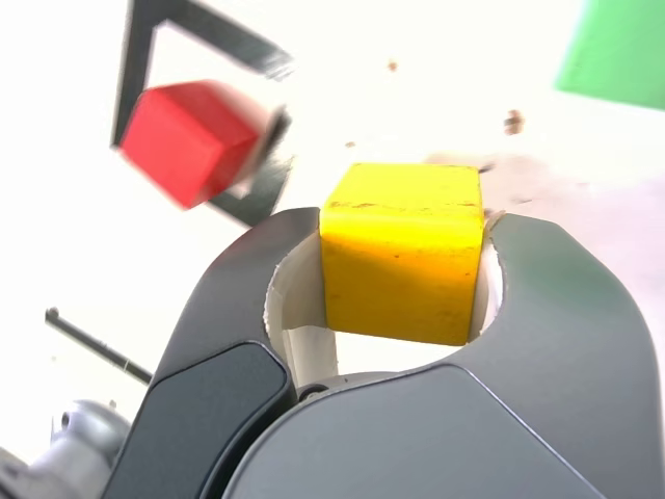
Comparing how far the surface at (299, 225) and the surface at (487, 73) are from the camera, the nearer is the surface at (299, 225).
In the real scene, the yellow cube at pixel (402, 253) and the red cube at pixel (189, 141) are separated by 118 millimetres, point to point.
A string stretched from the surface at (591, 43) to the surface at (299, 225) would measure 100 millimetres.
The red cube at pixel (189, 141) appears at a camera distance of 172 millimetres.
From the viewpoint, the surface at (28, 194) is farther than the yellow cube at pixel (402, 253) by approximately 183 millimetres.
The range from the camera to the surface at (564, 156) is 166 millimetres.
The surface at (591, 43) sits 116 millimetres from the camera.
Taking the surface at (648, 447) as the reference, the surface at (162, 109) is farther away by 120 millimetres.
